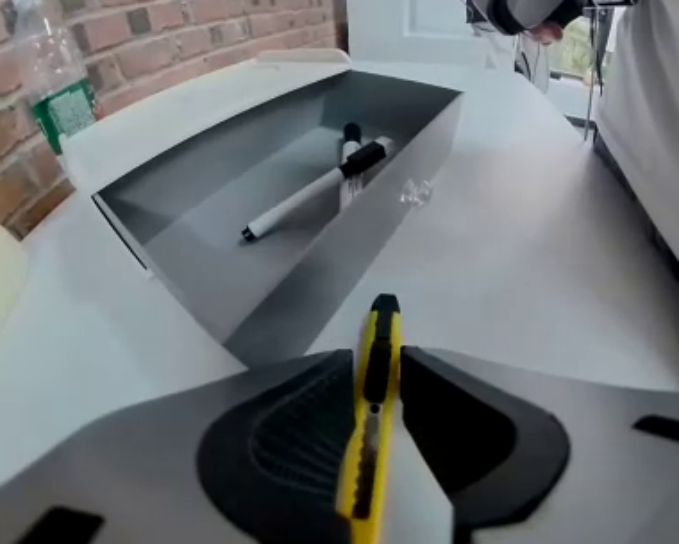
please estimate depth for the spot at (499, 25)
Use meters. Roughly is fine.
0.09 m
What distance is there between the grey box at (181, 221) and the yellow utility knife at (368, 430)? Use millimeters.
172 mm
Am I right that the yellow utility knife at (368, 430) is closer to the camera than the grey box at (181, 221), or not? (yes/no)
Yes
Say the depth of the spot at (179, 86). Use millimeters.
213 mm
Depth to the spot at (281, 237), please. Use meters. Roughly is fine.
0.16 m
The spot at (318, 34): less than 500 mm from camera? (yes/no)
No
